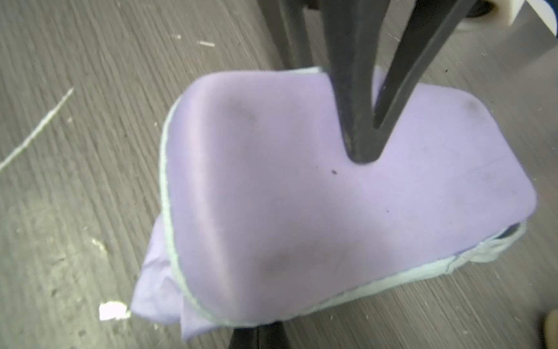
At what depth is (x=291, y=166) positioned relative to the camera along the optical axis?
0.267 ft

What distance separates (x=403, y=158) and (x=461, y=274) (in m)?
0.086

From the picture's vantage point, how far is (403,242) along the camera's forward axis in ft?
0.319

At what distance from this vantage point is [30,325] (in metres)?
0.072

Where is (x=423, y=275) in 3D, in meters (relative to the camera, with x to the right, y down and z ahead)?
(0.071, 0.047, 0.111)

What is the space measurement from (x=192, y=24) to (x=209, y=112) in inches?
3.79

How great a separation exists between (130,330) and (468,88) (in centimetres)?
29.0

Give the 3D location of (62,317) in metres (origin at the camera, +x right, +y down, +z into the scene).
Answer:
(-0.080, 0.049, 0.075)

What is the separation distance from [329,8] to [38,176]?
127 mm

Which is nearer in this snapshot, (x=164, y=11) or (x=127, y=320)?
(x=127, y=320)

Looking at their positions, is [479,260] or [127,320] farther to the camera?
[479,260]

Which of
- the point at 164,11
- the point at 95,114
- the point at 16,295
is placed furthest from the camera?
the point at 164,11

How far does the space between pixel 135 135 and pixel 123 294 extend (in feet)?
0.216

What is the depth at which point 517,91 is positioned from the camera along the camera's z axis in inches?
9.18

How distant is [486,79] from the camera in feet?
0.725

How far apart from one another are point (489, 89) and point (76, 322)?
1.090ft

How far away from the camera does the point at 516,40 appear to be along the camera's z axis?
0.271 meters

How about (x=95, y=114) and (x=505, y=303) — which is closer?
(x=95, y=114)

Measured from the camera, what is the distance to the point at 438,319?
123 mm

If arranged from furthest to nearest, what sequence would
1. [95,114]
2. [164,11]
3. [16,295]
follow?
[164,11]
[95,114]
[16,295]

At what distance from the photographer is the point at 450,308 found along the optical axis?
5.05 inches

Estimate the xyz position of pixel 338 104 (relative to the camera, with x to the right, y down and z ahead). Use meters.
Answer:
(0.023, -0.026, 0.087)

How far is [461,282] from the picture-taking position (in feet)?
0.448
